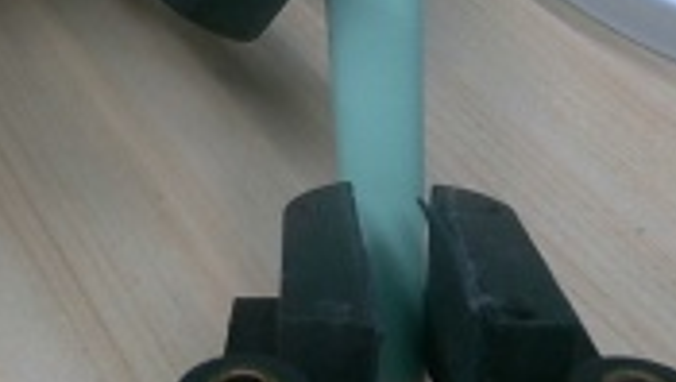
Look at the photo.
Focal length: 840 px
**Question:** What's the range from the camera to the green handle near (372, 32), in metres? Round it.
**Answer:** ~0.10 metres

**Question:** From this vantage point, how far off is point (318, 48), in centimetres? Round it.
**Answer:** ~18 centimetres

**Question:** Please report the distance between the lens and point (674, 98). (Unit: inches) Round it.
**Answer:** ~6 inches

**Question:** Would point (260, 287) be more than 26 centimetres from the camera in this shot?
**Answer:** nope

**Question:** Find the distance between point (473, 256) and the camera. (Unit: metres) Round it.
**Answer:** ~0.08 metres

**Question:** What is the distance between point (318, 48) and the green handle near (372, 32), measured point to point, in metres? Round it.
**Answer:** ~0.07 metres

